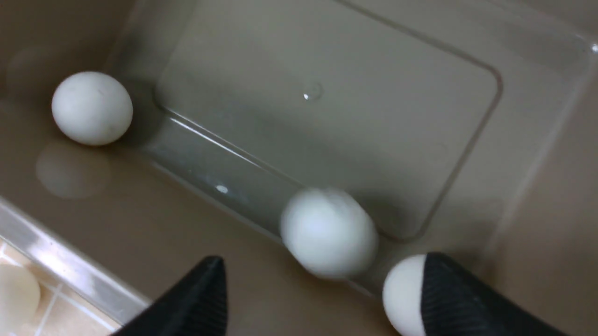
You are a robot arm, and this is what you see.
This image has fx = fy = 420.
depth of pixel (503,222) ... 208 mm
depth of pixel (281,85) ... 230 mm
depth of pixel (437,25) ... 215 mm
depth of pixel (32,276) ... 259 mm
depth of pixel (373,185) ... 220 mm
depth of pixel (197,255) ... 183 mm
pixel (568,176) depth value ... 189 mm
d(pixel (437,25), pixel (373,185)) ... 87 mm
